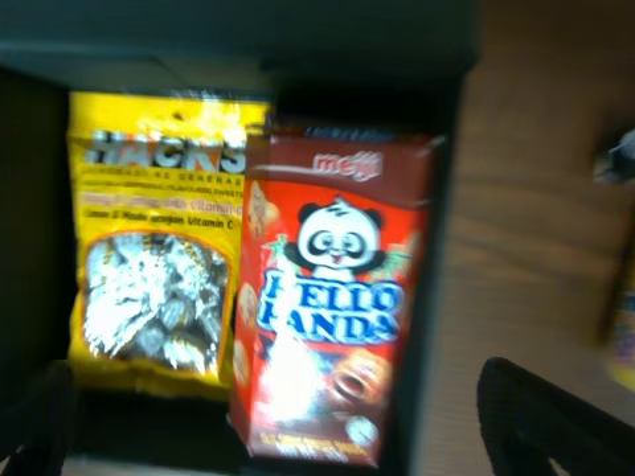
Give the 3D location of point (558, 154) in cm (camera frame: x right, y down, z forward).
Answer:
(13.1, -4.6, 25.0)

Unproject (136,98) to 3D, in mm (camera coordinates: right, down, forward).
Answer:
(-96, -74, 219)

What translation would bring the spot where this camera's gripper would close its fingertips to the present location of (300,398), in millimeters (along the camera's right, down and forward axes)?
(3, 34, 90)

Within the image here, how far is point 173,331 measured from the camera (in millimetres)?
225

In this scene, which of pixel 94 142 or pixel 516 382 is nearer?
pixel 516 382

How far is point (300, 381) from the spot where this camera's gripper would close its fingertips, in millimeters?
92

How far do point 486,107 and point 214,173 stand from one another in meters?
0.152

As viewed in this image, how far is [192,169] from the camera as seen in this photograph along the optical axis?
0.219 m

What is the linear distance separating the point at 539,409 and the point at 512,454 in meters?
0.014

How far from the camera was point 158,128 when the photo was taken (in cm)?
22.0

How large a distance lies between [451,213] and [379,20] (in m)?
0.125

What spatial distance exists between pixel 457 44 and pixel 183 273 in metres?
0.161

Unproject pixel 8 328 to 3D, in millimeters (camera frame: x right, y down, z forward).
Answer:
(-155, 45, 198)

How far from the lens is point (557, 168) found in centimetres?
25.1

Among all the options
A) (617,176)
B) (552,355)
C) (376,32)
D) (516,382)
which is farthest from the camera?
(552,355)

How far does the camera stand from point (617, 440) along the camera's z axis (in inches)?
2.63

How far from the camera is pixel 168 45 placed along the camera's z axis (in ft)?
0.518

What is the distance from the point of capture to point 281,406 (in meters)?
0.185

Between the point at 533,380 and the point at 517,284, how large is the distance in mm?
192

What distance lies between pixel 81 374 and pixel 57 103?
15.0 centimetres

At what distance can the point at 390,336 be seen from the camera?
0.179m

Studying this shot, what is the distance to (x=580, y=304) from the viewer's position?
0.871 feet

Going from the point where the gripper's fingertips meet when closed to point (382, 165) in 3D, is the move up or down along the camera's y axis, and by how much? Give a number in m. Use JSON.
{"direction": "up", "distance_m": 0.061}

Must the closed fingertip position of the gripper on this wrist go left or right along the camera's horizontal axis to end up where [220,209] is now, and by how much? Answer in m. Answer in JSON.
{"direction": "left", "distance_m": 0.040}

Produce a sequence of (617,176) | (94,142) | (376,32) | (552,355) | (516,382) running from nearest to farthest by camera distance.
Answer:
(516,382), (376,32), (94,142), (617,176), (552,355)

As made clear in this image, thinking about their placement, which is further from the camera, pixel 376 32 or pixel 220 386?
pixel 220 386
